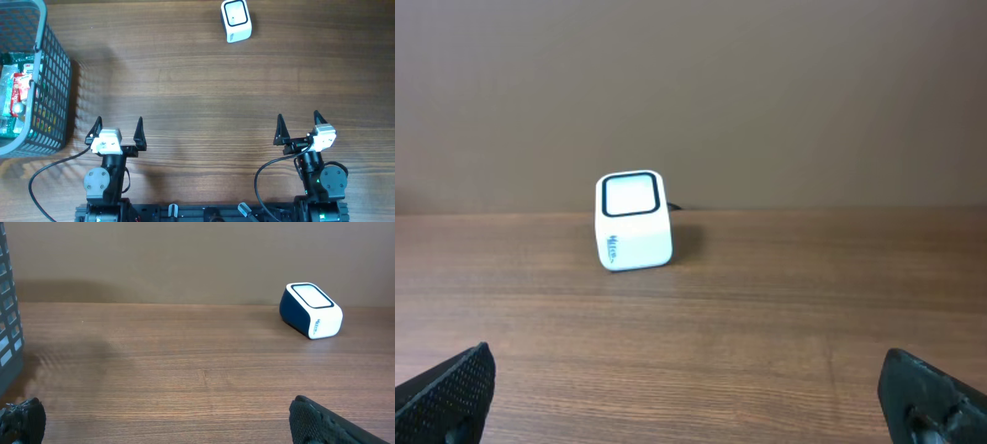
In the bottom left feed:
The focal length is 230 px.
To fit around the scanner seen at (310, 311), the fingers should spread 14 cm.
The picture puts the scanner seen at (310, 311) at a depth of 47 cm.
